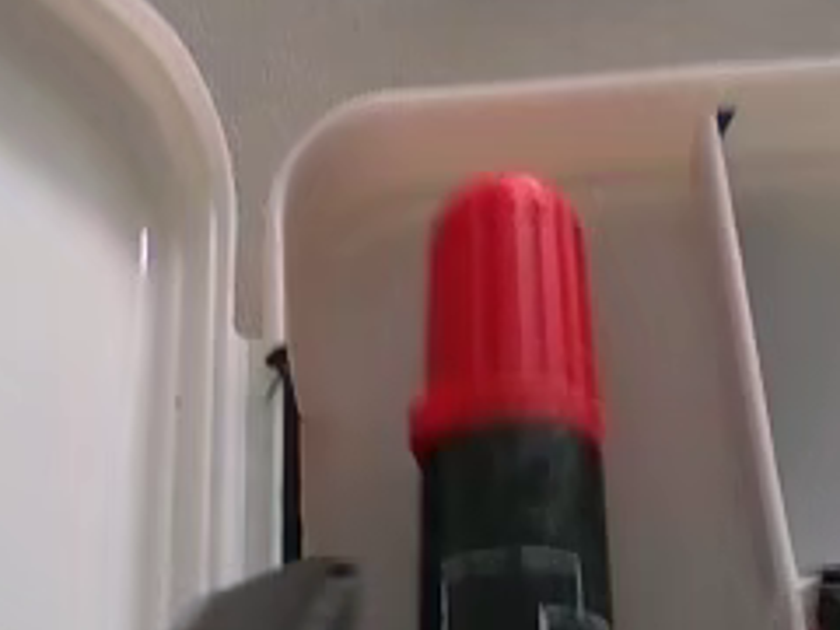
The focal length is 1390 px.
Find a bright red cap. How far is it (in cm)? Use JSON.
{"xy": [505, 323], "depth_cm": 13.3}
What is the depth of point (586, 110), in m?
0.156
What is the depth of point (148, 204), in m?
0.153
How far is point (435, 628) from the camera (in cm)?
12.6
